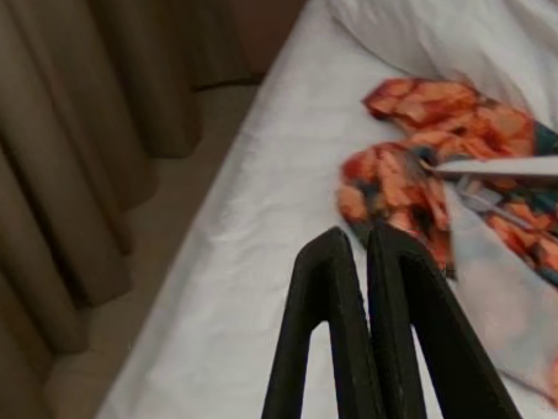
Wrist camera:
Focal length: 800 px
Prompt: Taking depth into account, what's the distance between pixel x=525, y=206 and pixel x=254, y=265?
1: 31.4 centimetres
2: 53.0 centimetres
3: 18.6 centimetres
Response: 1

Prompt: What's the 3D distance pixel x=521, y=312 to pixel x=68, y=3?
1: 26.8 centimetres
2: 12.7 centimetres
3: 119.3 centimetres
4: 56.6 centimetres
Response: 3

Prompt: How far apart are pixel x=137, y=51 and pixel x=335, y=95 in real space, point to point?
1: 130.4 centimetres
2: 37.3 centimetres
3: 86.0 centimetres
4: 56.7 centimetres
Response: 3

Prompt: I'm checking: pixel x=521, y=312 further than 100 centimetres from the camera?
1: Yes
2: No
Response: 2

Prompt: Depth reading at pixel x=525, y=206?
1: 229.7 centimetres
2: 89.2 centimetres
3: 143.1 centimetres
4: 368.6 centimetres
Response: 2

